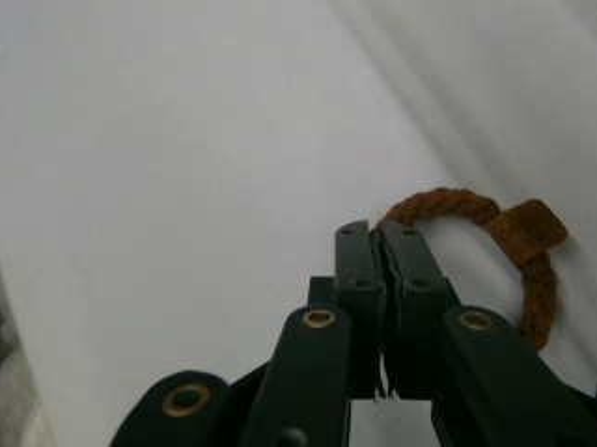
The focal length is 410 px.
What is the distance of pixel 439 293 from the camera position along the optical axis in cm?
7.2

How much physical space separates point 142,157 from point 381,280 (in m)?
0.107

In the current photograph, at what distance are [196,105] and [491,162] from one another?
103 mm

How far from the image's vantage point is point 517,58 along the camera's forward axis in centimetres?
12.1

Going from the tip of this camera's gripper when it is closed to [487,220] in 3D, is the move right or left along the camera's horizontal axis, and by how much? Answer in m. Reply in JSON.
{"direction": "right", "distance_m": 0.035}

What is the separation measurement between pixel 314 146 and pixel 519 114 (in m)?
0.064

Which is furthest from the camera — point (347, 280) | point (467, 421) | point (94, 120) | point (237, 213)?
point (94, 120)

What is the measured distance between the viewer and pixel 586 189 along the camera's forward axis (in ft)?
0.353

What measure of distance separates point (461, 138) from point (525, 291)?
0.049 meters

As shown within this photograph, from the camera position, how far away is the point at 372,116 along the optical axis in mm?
130

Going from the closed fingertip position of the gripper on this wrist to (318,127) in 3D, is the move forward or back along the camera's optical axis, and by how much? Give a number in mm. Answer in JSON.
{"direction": "forward", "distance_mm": 24}

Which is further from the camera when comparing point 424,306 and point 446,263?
point 446,263

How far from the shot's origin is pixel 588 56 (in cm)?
11.5

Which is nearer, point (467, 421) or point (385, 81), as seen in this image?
point (467, 421)

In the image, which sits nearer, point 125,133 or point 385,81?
point 385,81

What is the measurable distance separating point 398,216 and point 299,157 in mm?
41

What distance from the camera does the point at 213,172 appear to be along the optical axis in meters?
0.142

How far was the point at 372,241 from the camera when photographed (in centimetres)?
9.8

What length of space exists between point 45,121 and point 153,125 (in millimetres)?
50

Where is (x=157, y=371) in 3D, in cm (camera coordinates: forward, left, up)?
(13.3, 4.5, -4.7)

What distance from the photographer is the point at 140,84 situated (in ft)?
0.523

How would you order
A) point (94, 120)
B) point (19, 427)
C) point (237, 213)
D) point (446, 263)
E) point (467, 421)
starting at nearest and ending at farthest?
point (467, 421), point (446, 263), point (237, 213), point (94, 120), point (19, 427)

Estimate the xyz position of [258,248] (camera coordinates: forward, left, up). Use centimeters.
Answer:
(13.2, 1.3, -0.8)

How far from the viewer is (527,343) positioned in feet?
0.195

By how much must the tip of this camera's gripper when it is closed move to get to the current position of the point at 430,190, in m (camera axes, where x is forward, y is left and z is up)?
(0.007, -0.021, 0.018)

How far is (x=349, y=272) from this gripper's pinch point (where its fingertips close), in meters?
0.031

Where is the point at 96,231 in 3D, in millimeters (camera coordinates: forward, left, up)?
(151, 72, -3)
